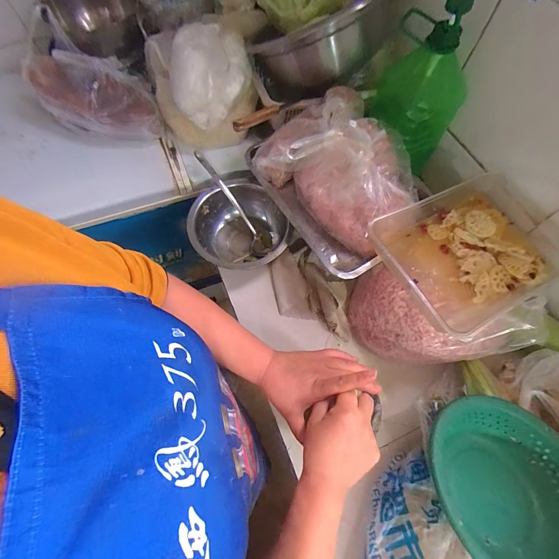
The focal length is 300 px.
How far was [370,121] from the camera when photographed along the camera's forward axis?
0.590 m

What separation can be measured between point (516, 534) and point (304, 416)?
33.2 centimetres

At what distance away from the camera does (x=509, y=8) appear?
50.2cm

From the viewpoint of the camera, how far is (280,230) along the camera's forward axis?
0.711 m

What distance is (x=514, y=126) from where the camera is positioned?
55.0 centimetres

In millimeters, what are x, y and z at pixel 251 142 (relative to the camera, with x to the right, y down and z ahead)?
(-70, -339, 744)

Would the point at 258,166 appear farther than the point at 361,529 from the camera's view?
Yes

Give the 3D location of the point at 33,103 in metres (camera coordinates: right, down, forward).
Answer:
(-0.567, -0.407, 0.695)

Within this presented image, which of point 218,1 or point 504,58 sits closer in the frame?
point 504,58

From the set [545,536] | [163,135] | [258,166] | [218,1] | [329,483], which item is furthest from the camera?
[218,1]

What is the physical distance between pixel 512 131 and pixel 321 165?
35.4cm

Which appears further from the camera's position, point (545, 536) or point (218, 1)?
point (218, 1)

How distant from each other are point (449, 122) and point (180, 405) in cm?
72.8

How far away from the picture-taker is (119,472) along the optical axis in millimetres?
187

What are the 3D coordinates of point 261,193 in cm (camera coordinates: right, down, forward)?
(-4.2, -19.8, 69.4)

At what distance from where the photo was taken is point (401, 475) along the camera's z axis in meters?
0.484

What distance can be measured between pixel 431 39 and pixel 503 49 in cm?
12.4

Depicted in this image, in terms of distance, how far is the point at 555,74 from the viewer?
0.472 metres

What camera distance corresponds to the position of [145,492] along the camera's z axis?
19.5 centimetres

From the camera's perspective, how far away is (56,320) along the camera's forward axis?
0.685 feet

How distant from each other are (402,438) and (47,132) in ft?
3.401

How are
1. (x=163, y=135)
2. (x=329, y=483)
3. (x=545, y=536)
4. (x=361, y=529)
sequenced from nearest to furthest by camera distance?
(x=329, y=483) < (x=545, y=536) < (x=361, y=529) < (x=163, y=135)

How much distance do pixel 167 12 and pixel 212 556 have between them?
1.005 meters
